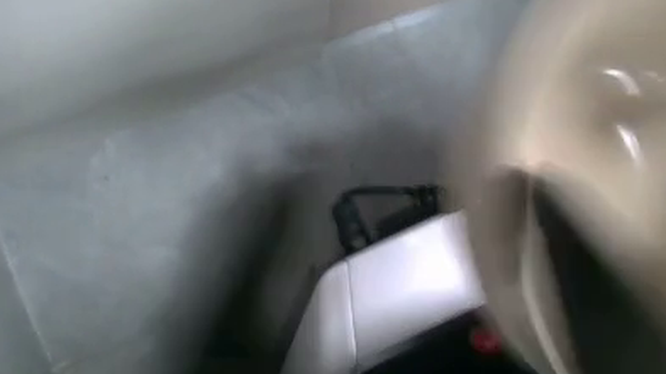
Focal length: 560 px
[INFO] point <131, 88> vs point <56, 322> closest: Point <131, 88>.
